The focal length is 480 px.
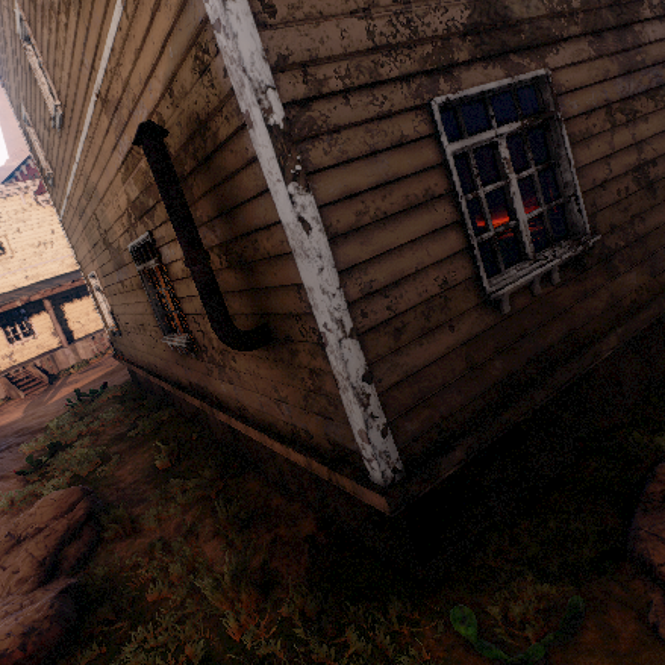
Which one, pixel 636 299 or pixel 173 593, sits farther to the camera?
pixel 636 299

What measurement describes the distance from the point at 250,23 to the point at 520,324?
2938mm

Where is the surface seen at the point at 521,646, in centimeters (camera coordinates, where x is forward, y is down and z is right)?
(323, 191, 113)

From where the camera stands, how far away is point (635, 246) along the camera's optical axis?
4941 millimetres

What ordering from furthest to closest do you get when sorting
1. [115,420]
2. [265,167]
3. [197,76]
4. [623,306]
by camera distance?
1. [115,420]
2. [623,306]
3. [197,76]
4. [265,167]

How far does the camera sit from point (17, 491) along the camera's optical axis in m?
7.86

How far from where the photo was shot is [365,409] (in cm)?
323

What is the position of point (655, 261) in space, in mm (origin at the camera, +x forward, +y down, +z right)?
(5127, -718, 3114)

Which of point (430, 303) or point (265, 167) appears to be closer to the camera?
point (265, 167)

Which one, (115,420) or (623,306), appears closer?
(623,306)

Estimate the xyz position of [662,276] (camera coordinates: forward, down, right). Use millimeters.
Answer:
(5215, -578, 3232)

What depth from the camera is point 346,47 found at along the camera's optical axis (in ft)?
10.0

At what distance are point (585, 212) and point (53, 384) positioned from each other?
19727 millimetres

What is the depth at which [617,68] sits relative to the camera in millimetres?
4704

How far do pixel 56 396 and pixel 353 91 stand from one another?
16329mm

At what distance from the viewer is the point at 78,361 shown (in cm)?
2114

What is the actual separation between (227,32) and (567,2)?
325 centimetres

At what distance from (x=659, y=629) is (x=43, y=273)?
2508 cm

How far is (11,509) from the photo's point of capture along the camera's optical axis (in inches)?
291

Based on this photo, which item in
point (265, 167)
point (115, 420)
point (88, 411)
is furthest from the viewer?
point (88, 411)

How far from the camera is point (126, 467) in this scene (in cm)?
784

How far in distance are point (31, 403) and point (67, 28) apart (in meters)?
14.6

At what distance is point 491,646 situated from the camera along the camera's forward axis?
3.07 meters
